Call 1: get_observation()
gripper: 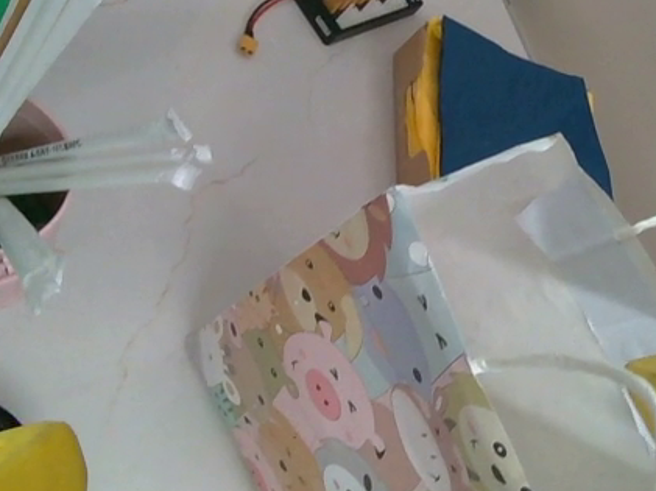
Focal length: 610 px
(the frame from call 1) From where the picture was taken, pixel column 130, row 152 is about 291 millimetres away.
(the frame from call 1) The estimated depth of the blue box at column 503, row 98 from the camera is 592 millimetres.
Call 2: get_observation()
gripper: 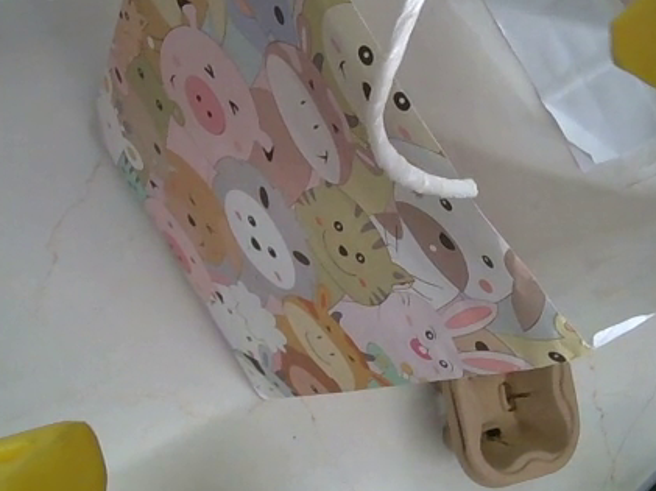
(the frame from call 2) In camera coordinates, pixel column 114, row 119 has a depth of 349 millimetres.
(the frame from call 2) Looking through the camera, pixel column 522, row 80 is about 256 millimetres away.
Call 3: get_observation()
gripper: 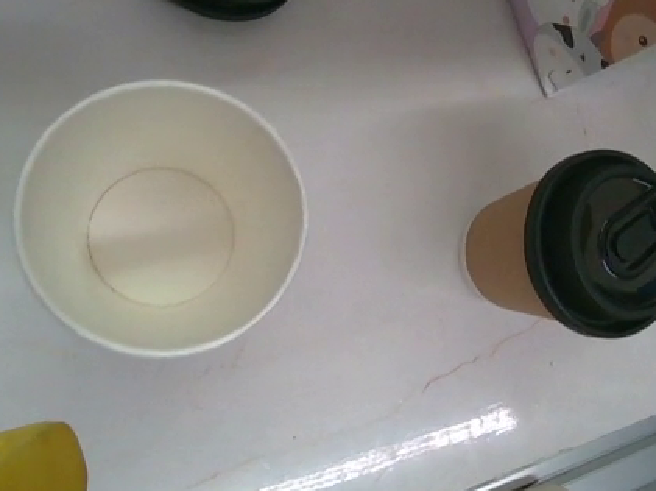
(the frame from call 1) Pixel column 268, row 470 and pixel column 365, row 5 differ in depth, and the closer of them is pixel column 268, row 470.
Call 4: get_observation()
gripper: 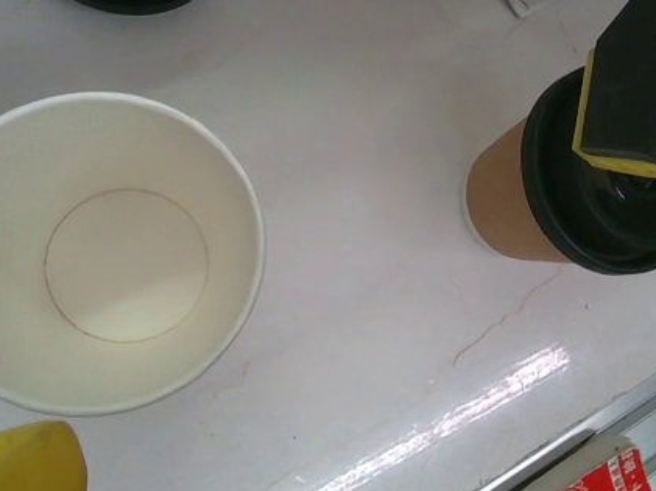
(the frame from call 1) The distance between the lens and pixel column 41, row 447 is 89 millimetres.
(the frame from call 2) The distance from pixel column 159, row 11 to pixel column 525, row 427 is 377 millimetres.
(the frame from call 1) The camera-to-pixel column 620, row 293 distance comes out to 296 millimetres.
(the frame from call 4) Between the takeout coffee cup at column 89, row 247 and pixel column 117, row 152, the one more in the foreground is pixel column 117, row 152.
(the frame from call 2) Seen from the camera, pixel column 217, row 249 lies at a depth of 320 millimetres.
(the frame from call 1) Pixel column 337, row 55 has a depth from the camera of 594 millimetres.
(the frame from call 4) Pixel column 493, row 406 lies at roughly 317 millimetres from the camera.
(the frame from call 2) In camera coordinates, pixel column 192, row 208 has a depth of 320 millimetres.
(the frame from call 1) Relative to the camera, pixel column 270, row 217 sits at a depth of 502 millimetres.
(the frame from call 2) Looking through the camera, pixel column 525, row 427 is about 454 millimetres away.
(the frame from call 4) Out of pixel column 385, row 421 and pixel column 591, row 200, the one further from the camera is pixel column 385, row 421.
